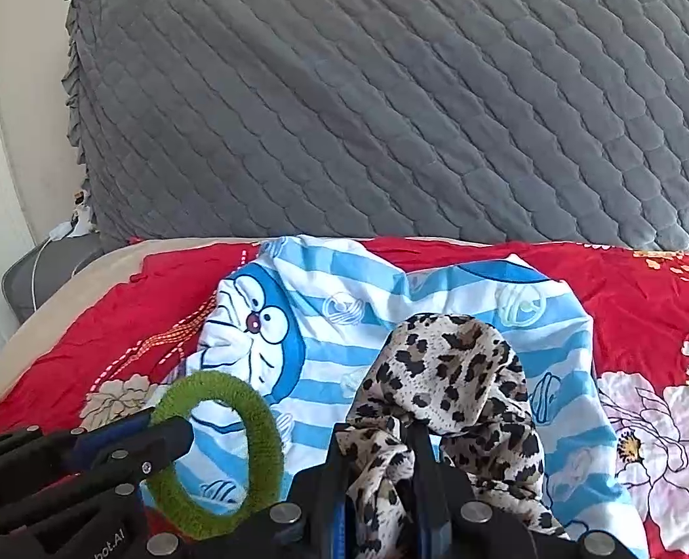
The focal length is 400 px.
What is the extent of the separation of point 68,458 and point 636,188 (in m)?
0.645

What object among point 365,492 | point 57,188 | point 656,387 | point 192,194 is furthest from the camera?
point 57,188

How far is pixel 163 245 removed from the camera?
2.096ft

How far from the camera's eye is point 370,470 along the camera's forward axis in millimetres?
81

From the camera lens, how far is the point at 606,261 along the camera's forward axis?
1.260 feet

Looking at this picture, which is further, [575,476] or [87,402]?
[87,402]

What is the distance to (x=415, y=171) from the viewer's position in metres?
0.538

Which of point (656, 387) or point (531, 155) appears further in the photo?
point (531, 155)

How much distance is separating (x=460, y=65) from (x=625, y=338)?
15.48 inches

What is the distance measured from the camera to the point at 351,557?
0.070 m

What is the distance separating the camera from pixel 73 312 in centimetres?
49.2

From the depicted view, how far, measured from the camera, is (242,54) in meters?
0.535

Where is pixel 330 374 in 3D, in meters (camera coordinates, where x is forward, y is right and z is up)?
(0.331, -0.012, -0.079)

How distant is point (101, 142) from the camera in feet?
2.175

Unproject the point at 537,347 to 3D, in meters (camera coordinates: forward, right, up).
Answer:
(0.279, 0.147, -0.049)

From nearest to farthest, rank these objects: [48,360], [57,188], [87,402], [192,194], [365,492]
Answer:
1. [365,492]
2. [87,402]
3. [48,360]
4. [192,194]
5. [57,188]

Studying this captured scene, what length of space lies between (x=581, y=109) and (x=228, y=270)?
1.680 feet

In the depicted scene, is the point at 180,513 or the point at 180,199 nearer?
the point at 180,513

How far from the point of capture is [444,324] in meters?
0.123

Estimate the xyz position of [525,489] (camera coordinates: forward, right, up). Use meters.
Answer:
(0.088, 0.047, -0.055)

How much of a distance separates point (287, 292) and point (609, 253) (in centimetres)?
36.6

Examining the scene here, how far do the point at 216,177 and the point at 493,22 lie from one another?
0.477 m

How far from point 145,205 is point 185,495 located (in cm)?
65.3
